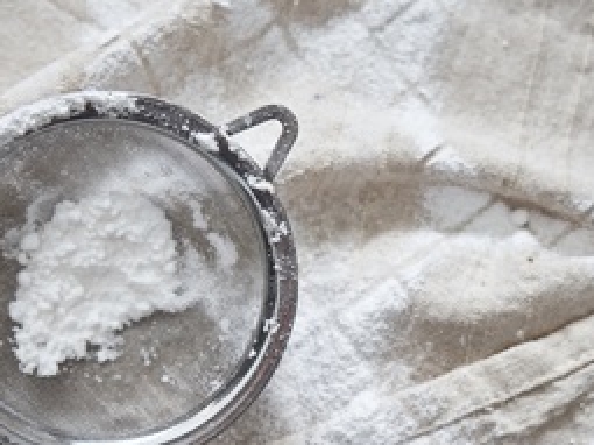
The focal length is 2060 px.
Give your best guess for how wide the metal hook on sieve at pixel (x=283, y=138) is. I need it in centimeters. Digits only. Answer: 1.3
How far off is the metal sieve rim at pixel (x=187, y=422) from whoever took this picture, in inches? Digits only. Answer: 16.6
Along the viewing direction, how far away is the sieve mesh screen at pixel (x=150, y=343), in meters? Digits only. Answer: 0.429
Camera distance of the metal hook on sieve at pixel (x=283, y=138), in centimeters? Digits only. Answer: 41.3
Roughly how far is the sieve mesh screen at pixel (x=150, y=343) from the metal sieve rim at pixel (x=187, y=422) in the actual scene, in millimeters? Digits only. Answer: 19
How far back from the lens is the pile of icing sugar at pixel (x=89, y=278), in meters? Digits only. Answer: 0.422
